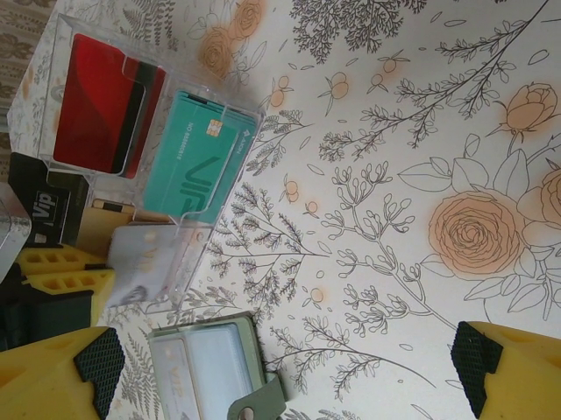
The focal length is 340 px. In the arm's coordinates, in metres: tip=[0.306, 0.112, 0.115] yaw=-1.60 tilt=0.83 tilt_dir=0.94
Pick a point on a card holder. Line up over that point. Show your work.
Card holder: pixel (252, 351)
Where the gripper would land: (422, 277)
Error right in the image ≈ -0.118 m
Error up in the image ≈ -0.067 m
Image right, in the arm's axes = (cos(yaw), sin(yaw)) = (cos(-1.60), sin(-1.60)) = (-0.029, -1.000)
Image up, in the arm's axes = (-sin(yaw), cos(yaw)) = (1.000, -0.029)
Move = error right × image right + error up × image up = -0.118 × (-0.029, -1.000) + (-0.067) × (1.000, -0.029) = (-0.064, 0.120) m
Target = tip + move = (0.306, 0.112) + (-0.064, 0.120) = (0.242, 0.232) m
Length of the move = √((-0.064)² + 0.120²) = 0.136 m
Already lined up (within 0.02 m)? 0.136 ≥ 0.02, so no
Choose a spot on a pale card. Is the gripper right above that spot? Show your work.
Pale card: pixel (145, 257)
Where the gripper would land: (422, 277)
Error right in the image ≈ -0.200 m
Error up in the image ≈ -0.002 m
Image right, in the arm's axes = (cos(yaw), sin(yaw)) = (cos(-1.60), sin(-1.60)) = (-0.029, -1.000)
Image up, in the arm's axes = (-sin(yaw), cos(yaw)) = (1.000, -0.029)
Move = error right × image right + error up × image up = -0.200 × (-0.029, -1.000) + (-0.002) × (1.000, -0.029) = (0.004, 0.200) m
Target = tip + move = (0.306, 0.112) + (0.004, 0.200) = (0.310, 0.312) m
Length of the move = √(0.004² + 0.200²) = 0.200 m
Lined up (within 0.02 m)? 0.200 ≥ 0.02, so no
